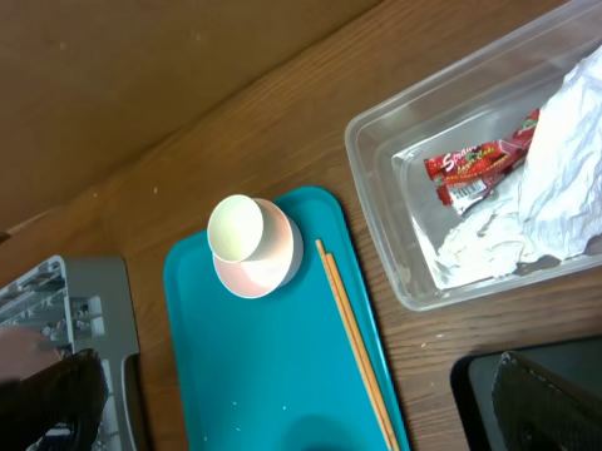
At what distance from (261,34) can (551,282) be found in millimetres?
424

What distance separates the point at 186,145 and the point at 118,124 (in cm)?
10.3

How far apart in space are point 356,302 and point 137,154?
0.467 m

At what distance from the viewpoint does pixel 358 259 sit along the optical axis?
474 mm

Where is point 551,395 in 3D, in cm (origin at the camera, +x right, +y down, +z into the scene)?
(4.6, 3.1, 7.5)

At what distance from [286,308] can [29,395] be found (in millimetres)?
450

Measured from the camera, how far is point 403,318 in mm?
441

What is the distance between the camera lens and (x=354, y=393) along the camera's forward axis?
1.492 feet

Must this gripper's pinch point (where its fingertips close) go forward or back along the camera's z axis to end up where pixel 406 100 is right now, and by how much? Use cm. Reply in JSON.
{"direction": "forward", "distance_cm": 27.3}

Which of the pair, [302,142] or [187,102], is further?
[187,102]

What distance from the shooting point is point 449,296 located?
1.366 ft

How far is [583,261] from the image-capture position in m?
0.336

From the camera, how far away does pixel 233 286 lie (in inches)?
19.62

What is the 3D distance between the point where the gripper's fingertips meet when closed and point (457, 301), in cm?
34.5

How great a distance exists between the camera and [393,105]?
14.60 inches

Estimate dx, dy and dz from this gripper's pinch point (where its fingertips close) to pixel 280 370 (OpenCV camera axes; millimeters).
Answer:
(-25, 146, 411)

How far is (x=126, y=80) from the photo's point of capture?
1.712 feet

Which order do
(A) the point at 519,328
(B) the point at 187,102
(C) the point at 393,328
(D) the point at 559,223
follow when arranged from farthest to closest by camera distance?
(B) the point at 187,102
(C) the point at 393,328
(A) the point at 519,328
(D) the point at 559,223

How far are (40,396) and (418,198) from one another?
41.8 cm

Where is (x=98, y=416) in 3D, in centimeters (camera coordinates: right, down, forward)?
(-4.7, 4.4, 9.3)

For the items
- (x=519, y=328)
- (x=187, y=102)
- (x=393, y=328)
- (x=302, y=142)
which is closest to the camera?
(x=519, y=328)

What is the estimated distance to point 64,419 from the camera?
79 millimetres

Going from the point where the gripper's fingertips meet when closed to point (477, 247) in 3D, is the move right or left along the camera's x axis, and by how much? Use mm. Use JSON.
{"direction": "right", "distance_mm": 167}

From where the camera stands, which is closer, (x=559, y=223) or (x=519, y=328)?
(x=559, y=223)

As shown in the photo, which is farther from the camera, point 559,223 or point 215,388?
point 215,388

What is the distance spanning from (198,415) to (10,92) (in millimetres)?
484

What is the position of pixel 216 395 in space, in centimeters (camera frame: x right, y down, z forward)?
(-11.5, 23.1, 55.3)
